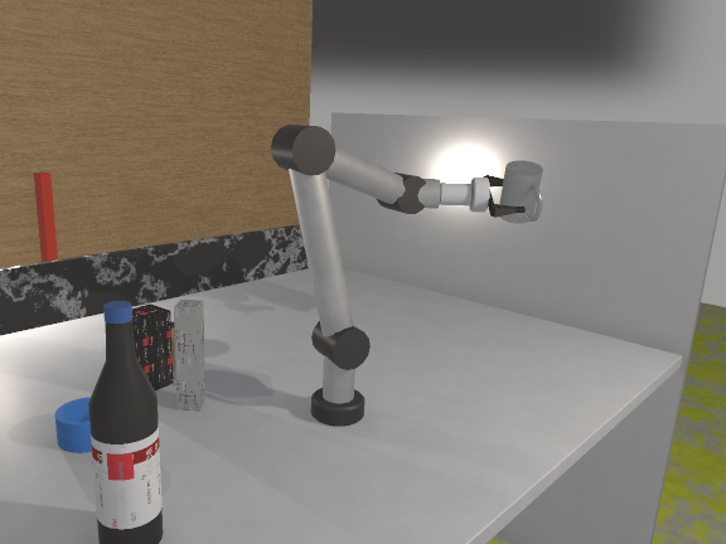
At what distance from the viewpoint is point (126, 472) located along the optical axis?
0.674 meters

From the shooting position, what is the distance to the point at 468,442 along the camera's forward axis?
1.016 metres

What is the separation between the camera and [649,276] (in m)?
1.482

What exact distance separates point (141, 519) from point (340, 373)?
0.418m

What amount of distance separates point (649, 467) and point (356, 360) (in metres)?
0.942

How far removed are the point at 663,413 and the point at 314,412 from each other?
921 mm

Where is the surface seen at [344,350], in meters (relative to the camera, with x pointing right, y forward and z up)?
(-0.031, 1.008, -0.129)

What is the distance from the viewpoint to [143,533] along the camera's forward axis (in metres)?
0.703

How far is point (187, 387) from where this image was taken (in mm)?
1047

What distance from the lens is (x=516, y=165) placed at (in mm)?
1175

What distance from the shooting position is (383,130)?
190.8 cm

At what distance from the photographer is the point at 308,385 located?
46.70 inches

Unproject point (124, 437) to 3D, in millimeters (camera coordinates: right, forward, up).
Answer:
(-266, 663, -184)

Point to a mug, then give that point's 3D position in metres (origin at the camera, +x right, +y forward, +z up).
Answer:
(522,190), at (0.290, 1.157, 0.149)

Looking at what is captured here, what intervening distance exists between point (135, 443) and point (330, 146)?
0.491 meters
